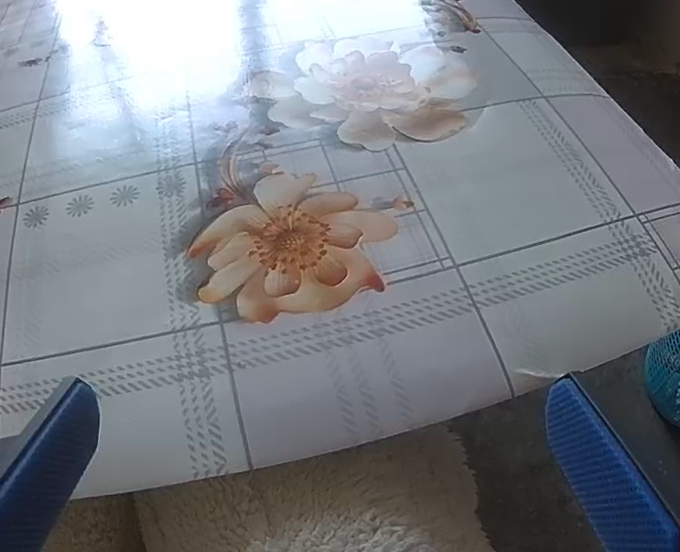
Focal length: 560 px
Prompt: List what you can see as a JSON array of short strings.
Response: ["table with a shiny printed cover", "two gripper fingers", "fluffy cream-coloured material", "teal mesh-like object"]

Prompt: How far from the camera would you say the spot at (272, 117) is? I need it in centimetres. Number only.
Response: 29.6

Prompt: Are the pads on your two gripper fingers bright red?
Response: No, the pads on my gripper fingers are blue.

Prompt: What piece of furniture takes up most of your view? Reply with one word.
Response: Table

